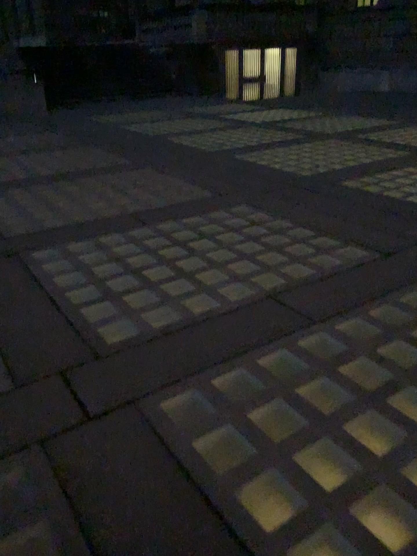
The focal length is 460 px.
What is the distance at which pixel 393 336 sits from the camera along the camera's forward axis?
8.00ft

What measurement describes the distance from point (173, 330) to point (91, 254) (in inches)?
51.8

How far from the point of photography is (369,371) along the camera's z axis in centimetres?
218

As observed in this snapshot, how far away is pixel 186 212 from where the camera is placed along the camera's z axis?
447cm

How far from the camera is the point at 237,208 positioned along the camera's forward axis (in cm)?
456

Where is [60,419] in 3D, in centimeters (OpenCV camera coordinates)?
(-61, 61, 193)

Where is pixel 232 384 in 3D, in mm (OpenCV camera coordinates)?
(115, 520, 2139)

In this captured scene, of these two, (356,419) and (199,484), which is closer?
(199,484)

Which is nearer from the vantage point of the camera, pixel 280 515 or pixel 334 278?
pixel 280 515

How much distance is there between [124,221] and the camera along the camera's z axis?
14.0 feet

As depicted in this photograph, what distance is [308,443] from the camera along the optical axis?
179 centimetres

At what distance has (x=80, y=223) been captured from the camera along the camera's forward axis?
13.9 feet

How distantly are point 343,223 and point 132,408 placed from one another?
283 centimetres

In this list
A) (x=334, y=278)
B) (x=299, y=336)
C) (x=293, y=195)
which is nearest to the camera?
(x=299, y=336)

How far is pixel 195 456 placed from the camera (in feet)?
5.73

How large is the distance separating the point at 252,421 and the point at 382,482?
531mm

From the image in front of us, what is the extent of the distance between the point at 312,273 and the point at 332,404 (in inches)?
53.0

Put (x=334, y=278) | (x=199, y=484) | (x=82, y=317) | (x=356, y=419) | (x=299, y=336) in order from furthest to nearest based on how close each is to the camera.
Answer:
(x=334, y=278) → (x=82, y=317) → (x=299, y=336) → (x=356, y=419) → (x=199, y=484)

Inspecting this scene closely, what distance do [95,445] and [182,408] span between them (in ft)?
1.28

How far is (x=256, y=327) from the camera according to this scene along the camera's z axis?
258cm

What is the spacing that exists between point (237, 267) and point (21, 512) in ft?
7.05

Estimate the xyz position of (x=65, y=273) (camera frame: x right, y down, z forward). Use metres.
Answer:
(-1.00, 0.01, 3.26)

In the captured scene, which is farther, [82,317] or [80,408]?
[82,317]
